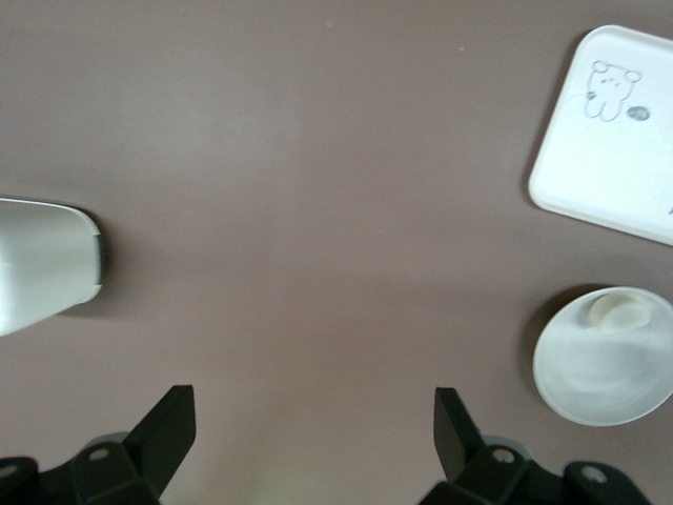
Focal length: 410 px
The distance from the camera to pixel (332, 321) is 56.6 cm.
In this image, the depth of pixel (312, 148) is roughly 51.9 cm.
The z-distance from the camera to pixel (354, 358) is 57.6 cm.
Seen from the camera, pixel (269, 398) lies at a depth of 59.4 cm.
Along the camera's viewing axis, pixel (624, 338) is 55.0 cm out.
